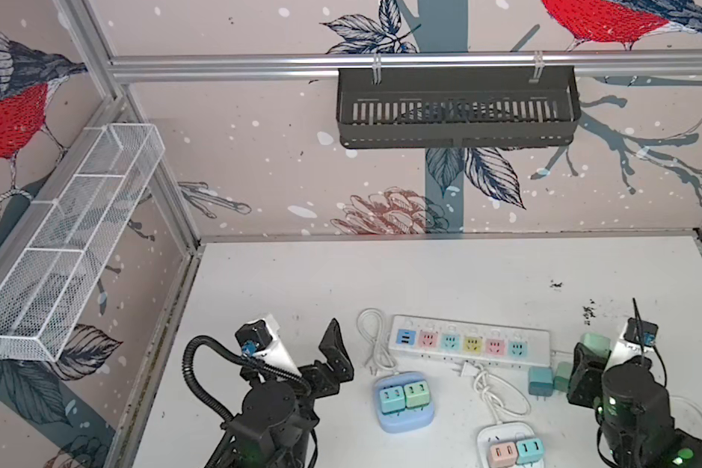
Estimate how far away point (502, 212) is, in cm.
123.4
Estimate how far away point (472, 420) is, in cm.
95.0
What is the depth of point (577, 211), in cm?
123.0
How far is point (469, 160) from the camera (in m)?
1.14
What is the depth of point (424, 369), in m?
1.01
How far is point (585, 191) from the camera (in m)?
1.20
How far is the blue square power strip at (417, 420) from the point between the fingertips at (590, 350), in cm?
31.3
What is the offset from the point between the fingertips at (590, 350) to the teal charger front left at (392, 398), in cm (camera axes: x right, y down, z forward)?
-30.5, 8.8, 6.8
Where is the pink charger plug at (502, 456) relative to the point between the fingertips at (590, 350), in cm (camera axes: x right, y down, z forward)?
-13.3, 16.3, 0.5
